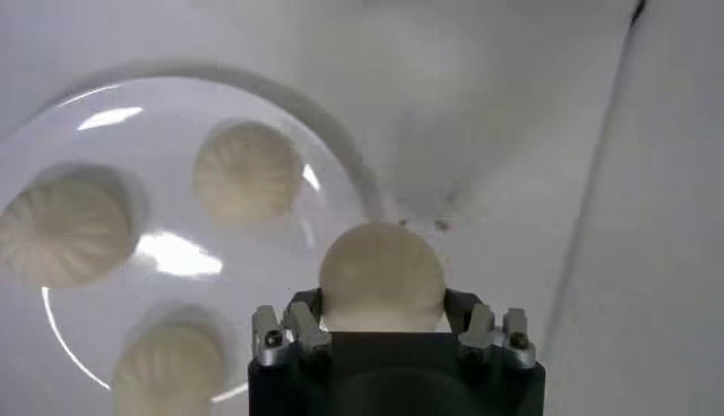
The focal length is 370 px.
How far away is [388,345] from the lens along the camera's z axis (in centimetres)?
15.5

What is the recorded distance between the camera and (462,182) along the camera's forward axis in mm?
413

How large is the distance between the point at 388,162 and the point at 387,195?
35 mm

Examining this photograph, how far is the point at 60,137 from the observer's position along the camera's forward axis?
307 millimetres

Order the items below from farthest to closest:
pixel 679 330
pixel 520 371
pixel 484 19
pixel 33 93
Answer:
pixel 484 19
pixel 33 93
pixel 679 330
pixel 520 371

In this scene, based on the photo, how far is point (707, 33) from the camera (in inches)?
13.54

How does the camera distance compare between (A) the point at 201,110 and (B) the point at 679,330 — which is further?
(A) the point at 201,110

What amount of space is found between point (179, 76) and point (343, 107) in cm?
15.6

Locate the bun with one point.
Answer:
(381, 277)

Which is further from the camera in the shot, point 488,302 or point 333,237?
point 488,302

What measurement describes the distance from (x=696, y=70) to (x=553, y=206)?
179 millimetres

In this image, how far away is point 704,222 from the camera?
28.3 centimetres

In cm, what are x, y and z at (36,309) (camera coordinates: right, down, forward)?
(-28.9, 8.7, 32.3)

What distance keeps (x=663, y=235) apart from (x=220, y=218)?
0.392m

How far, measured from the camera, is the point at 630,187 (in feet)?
1.158

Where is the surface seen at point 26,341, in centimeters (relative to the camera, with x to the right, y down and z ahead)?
(-29.7, 11.6, 32.2)

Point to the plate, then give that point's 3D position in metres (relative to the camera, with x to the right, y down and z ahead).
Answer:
(306, 149), at (-0.060, -0.059, 0.367)

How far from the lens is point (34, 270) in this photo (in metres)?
0.319

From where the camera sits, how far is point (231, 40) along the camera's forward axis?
351mm
